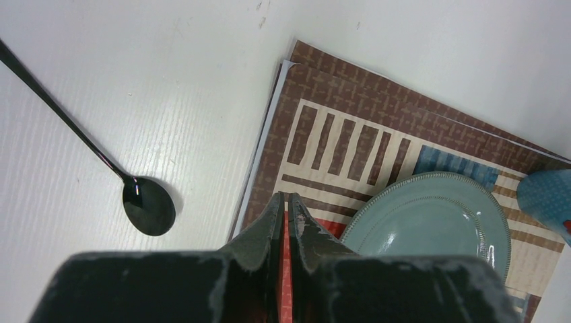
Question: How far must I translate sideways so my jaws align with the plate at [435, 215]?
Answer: 160 mm right.

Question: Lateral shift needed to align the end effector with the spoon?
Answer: 118 mm left.

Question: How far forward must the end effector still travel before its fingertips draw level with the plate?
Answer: 73 mm.

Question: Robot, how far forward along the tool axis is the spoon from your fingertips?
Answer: 50 mm.

